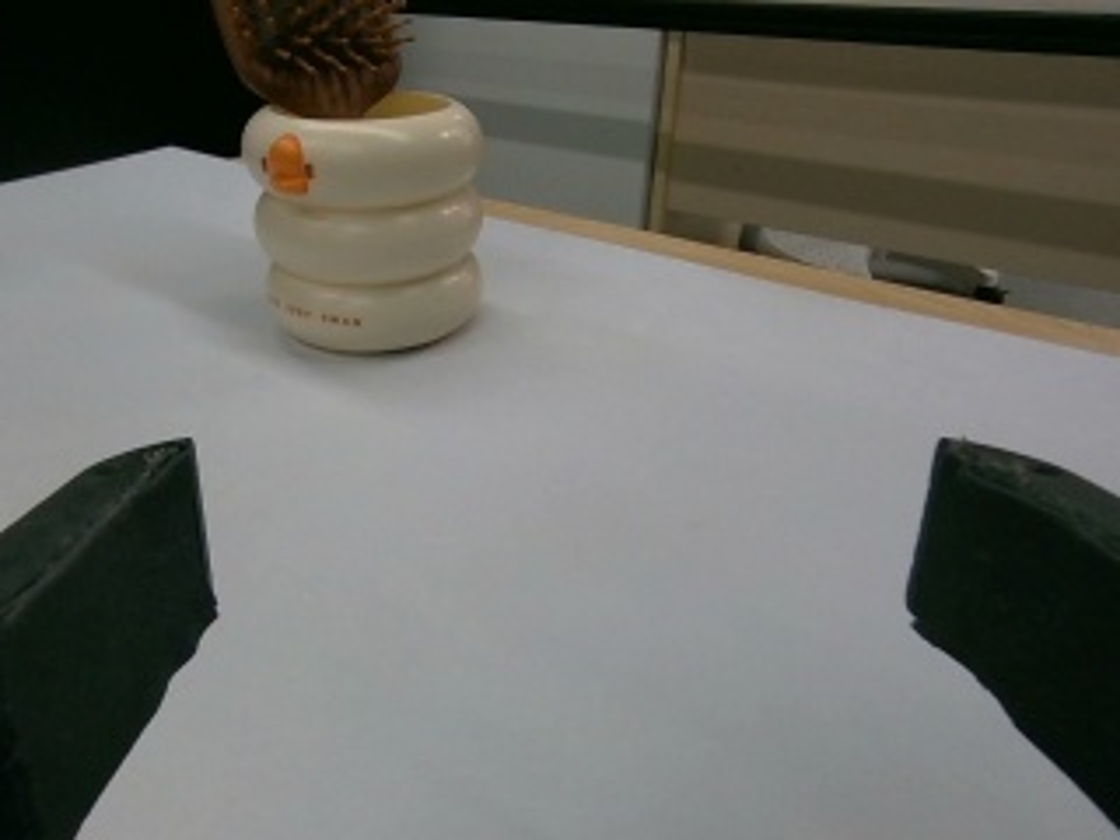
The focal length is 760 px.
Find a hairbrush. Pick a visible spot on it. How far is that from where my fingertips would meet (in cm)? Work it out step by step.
Where the fingertips would meet: at (548, 464), depth: about 11.2 cm
Hairbrush: at (313, 47), depth: about 31.8 cm
Ahead = object depth - fingertip depth = 31.8 - 11.2 = 20.6 cm
Right of the fingertips: about -8.2 cm
Down from the fingertips: about -16.3 cm
Total distance = sqrt(ahead^2 + right^2 + down^2) = sqrt(20.6^2 + (-8.2)^2 + (-16.3)^2) = 27.5 cm
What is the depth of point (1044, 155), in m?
1.147
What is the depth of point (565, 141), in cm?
158.0
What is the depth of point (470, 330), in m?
0.368
